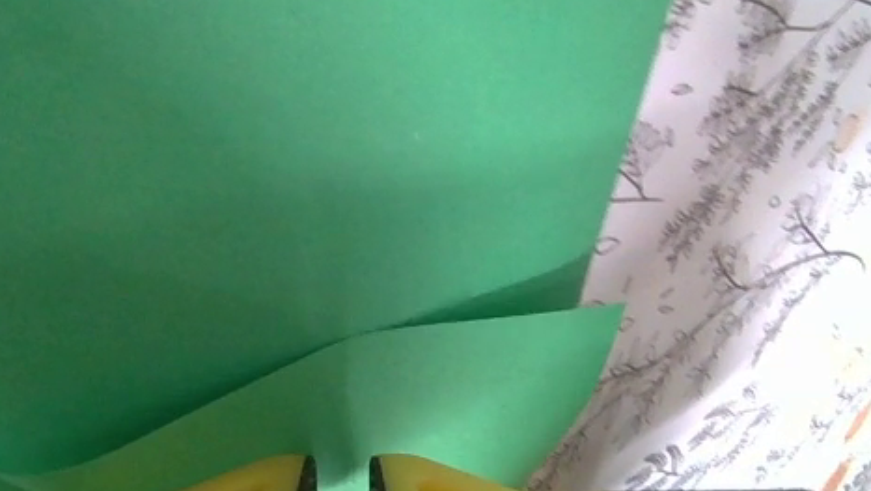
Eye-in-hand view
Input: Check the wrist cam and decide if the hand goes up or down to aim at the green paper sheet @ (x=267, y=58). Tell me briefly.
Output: Looks like up.
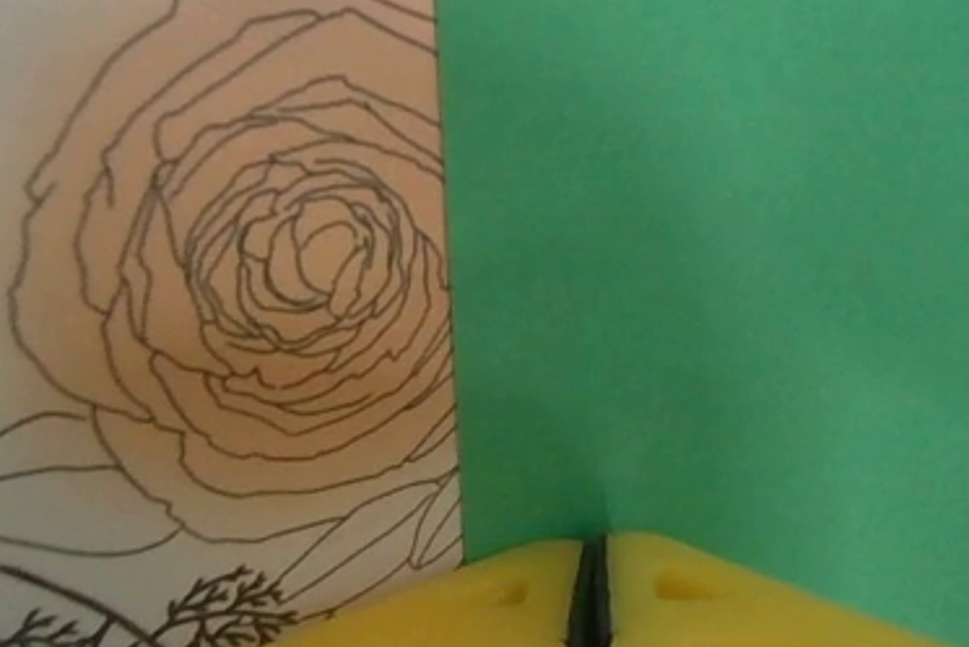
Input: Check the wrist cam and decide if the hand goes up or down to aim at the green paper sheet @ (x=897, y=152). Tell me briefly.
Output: Looks like up.
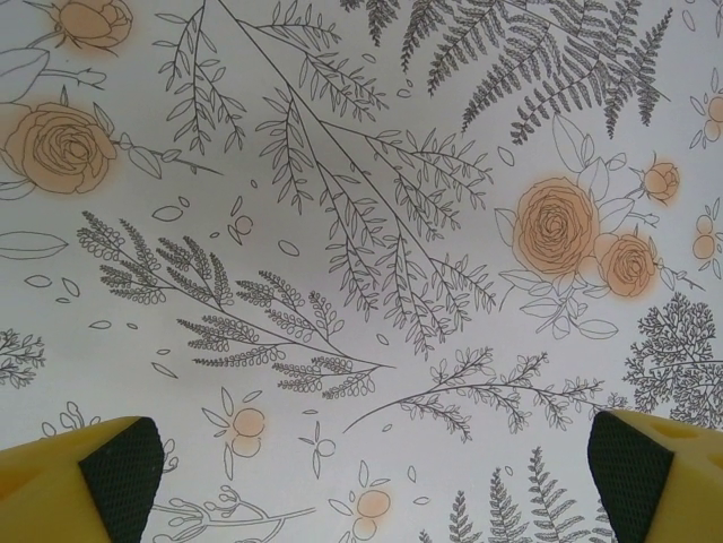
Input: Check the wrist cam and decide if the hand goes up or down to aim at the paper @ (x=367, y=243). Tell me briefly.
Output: Looks like up.
